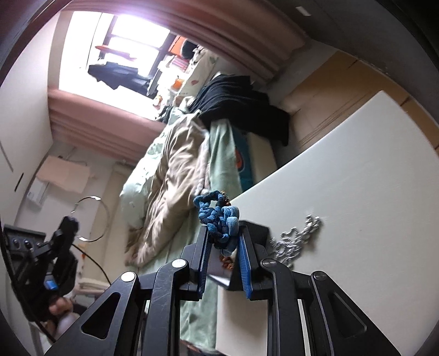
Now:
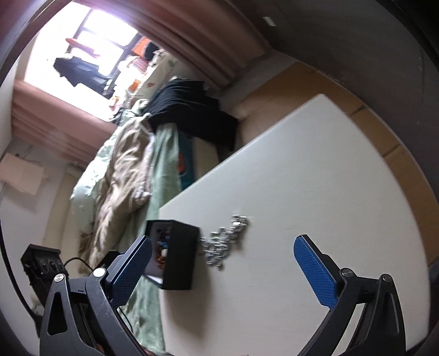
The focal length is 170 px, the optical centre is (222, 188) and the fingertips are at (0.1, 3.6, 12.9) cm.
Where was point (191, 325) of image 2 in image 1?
[250, 326]
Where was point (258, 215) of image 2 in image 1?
[331, 216]
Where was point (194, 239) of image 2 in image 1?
[263, 240]
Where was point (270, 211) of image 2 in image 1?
[344, 212]
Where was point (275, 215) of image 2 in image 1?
[349, 217]
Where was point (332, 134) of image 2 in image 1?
[398, 133]
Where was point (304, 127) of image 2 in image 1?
[369, 126]
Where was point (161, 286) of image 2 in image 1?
[226, 287]
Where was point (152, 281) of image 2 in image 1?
[214, 280]
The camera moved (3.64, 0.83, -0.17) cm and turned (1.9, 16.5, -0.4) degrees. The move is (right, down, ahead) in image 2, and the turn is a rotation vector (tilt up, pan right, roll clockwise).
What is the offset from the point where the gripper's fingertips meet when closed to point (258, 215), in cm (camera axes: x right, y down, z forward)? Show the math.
Match in image 1: (331, 216)
Lens distortion: too large to triangulate
Estimated depth ≈ 21.6 cm
Right of the camera ≈ 4.7 cm
Down from the camera ≈ 3.6 cm
From the fingertips = (right, down, depth) − fingertips = (4.7, 3.6, 21.6) − (0.1, 3.6, 12.9) = (4.6, 0.0, 8.7) cm
Between the fingers? no
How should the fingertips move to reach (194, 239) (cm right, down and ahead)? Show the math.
Match in image 1: (263, 240)
Lens distortion: too large to triangulate
Estimated depth ≈ 27.2 cm
Right of the camera ≈ -4.7 cm
Down from the camera ≈ 8.6 cm
From the fingertips = (right, down, depth) − fingertips = (-4.7, 8.6, 27.2) − (0.1, 3.6, 12.9) = (-4.8, 5.0, 14.3) cm
Between the fingers? no
